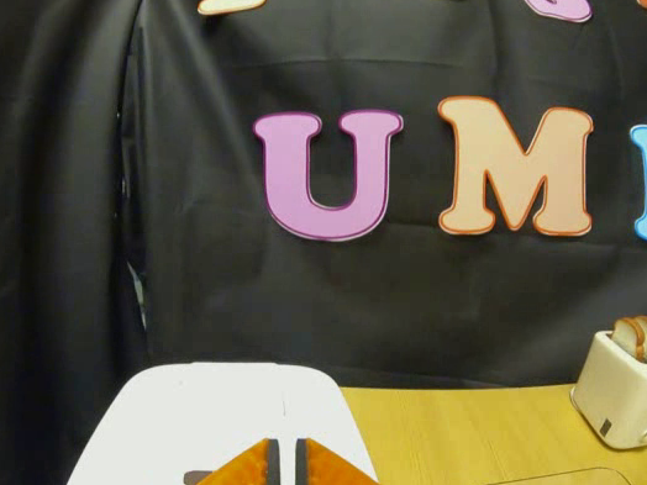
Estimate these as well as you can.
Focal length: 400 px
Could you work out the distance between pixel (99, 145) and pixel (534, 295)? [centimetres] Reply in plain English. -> distance from pixel (99, 145) to pixel (534, 295) is roughly 91.7 centimetres
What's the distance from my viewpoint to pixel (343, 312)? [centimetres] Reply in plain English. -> Measured from the camera, pixel (343, 312) is 78.1 centimetres away.
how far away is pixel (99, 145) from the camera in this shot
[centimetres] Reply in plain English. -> The range from the camera to pixel (99, 145) is 65.7 centimetres.
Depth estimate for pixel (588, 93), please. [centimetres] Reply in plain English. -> The depth of pixel (588, 93) is 61.3 centimetres.
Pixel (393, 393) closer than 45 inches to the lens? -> Yes
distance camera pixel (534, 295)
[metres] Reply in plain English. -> In camera coordinates, pixel (534, 295) has a depth of 0.705 metres.
